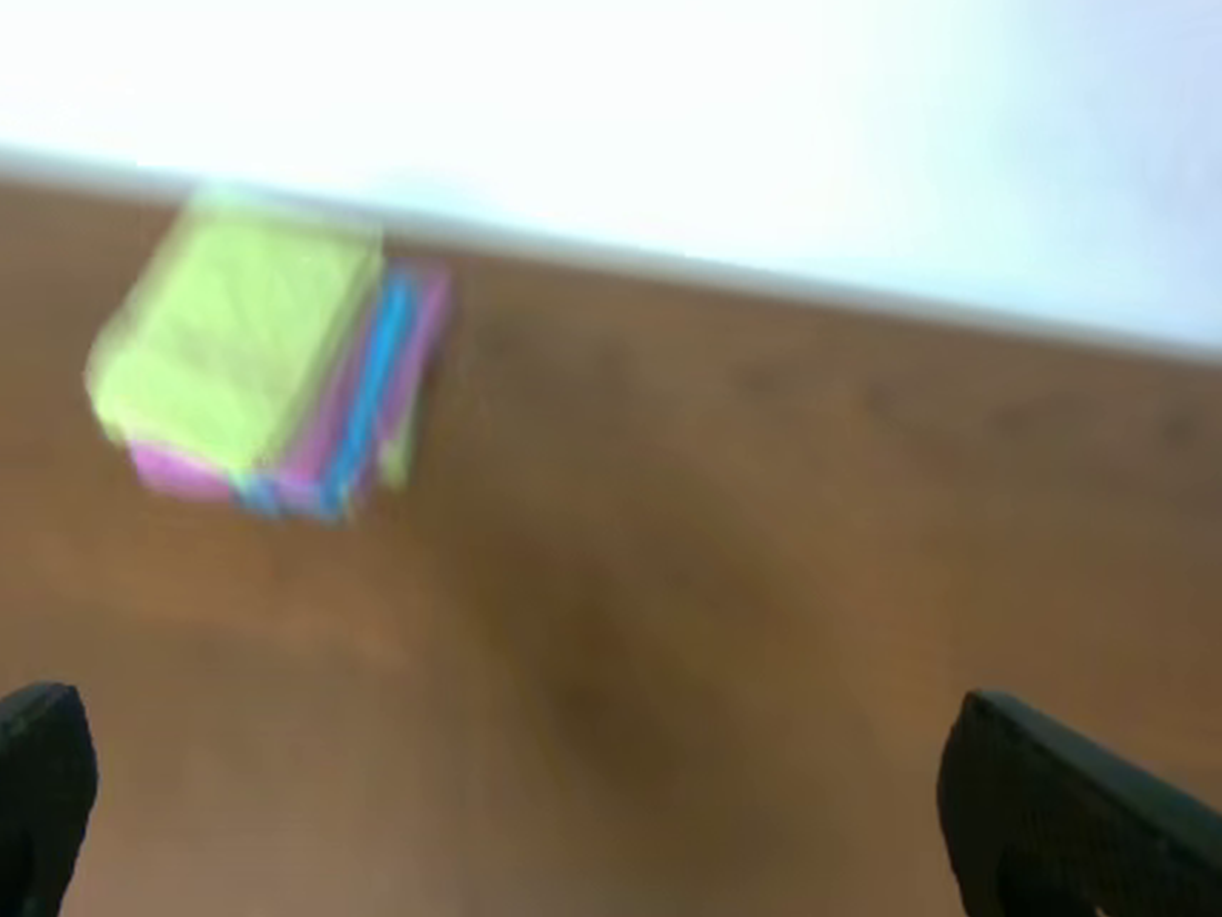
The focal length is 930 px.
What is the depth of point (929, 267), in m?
0.745
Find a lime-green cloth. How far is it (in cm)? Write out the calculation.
Position in the image: (221, 344)
Edges: (169, 445), (287, 213)
Apparent size = √((287 - 169)² + (445 - 213)²) = 260 px
True size ≈ 15.1 cm
Distance = focal length × true size / apparent size = 930 × 15.1 / 260 = 54.0 cm
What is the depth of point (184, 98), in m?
0.713
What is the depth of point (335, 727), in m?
0.516
